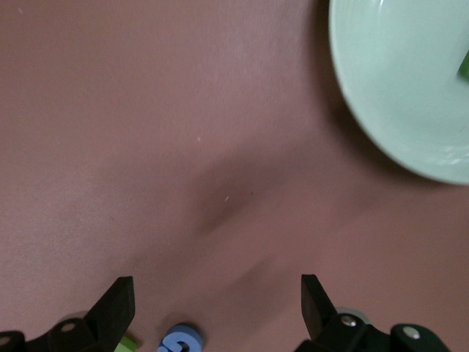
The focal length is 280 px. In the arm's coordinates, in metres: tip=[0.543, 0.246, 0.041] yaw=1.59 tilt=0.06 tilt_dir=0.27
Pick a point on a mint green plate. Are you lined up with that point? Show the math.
Mint green plate: pixel (399, 50)
Where the gripper would land: (219, 249)
Gap right in the picture ≈ 0.120 m
Gap up in the picture ≈ 0.136 m
Picture right, in the arm's axes = (cos(yaw), sin(yaw)) = (cos(1.59), sin(1.59)) = (-0.019, 1.000)
Picture up, in the arm's axes = (-sin(yaw), cos(yaw)) = (-1.000, -0.019)
Move = gap right × picture right + gap up × picture up = 0.120 × (-0.019, 1.000) + 0.136 × (-1.000, -0.019) = (-0.138, 0.117) m
New position = tip + move = (0.543, 0.246) + (-0.138, 0.117) = (0.405, 0.363) m
Distance to move = √((-0.138)² + 0.117²) = 0.181 m
Lined up (within 0.02 m)? 0.181 ≥ 0.02, so no
